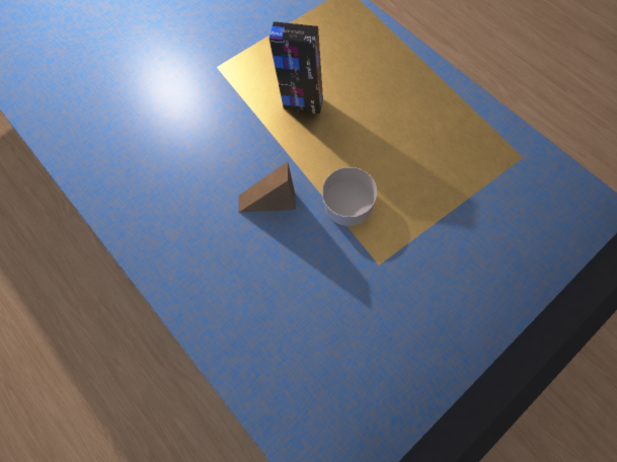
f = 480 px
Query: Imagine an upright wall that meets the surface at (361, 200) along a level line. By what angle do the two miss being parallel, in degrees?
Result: ~90 deg
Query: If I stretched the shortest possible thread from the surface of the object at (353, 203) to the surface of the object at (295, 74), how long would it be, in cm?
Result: ~19.2 centimeters
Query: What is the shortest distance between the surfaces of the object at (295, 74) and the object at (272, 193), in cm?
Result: ~22.2 centimeters
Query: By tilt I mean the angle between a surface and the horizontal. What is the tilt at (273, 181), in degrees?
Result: ~50 deg
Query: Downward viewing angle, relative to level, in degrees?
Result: ~70 deg
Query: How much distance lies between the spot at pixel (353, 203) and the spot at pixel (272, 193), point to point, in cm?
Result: ~19.8 centimeters
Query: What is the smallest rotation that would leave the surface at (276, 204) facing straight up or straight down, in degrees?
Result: ~90 deg
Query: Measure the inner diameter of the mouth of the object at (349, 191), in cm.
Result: ~11.8 centimeters
